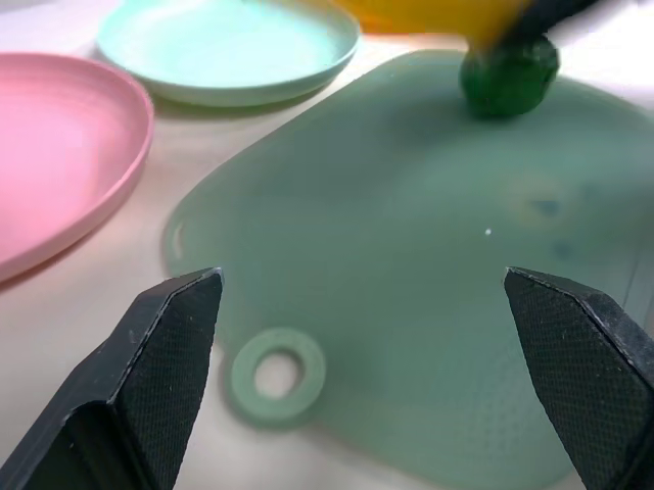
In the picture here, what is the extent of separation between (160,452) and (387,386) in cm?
9.8

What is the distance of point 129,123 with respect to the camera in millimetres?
247

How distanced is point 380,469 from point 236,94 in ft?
0.71

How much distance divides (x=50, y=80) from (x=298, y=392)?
267mm

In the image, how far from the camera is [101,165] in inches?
8.89

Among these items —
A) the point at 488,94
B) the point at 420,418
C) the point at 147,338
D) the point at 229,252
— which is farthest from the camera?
the point at 488,94

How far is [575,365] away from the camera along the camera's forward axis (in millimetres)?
72

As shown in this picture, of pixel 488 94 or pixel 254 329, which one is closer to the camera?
pixel 254 329

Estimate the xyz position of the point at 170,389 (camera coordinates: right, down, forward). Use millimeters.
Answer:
(-28, 25, 70)

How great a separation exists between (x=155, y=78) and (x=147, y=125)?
4.3cm

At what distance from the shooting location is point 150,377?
0.07 metres

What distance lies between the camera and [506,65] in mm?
233

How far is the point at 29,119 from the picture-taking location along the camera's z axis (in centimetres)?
25.2

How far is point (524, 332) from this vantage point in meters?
0.09

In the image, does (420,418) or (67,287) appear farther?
(67,287)

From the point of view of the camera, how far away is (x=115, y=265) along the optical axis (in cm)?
18.6

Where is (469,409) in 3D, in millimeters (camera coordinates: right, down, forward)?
(50, 58, 142)

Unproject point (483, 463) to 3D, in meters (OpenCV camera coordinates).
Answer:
(0.051, 0.071, 0.131)

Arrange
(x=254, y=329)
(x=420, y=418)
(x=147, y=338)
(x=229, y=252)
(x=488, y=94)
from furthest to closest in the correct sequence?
(x=488, y=94), (x=229, y=252), (x=254, y=329), (x=420, y=418), (x=147, y=338)

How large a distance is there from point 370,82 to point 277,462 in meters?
0.26

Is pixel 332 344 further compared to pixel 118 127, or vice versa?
pixel 118 127

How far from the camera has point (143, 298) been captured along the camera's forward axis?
0.248 feet

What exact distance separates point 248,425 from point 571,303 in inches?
4.39
